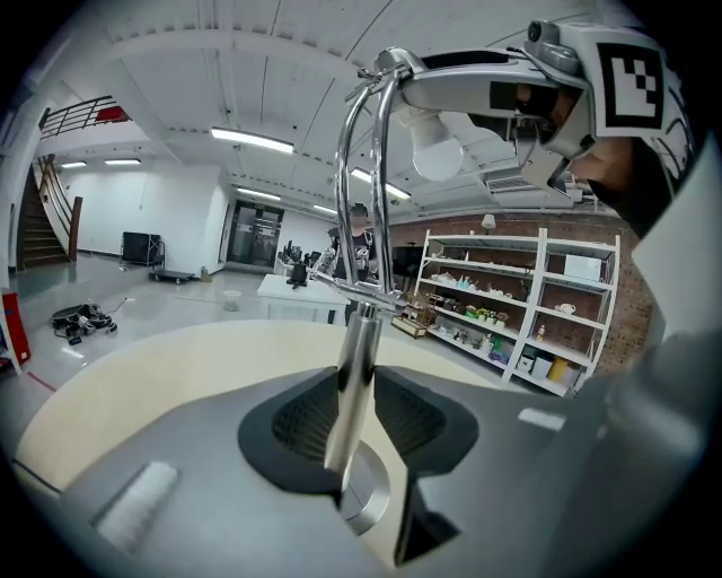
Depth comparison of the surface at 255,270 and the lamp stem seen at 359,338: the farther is the surface at 255,270.
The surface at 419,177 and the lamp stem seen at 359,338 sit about 370 cm from each other.
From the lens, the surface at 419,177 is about 287 cm away.
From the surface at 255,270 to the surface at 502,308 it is 625 cm.
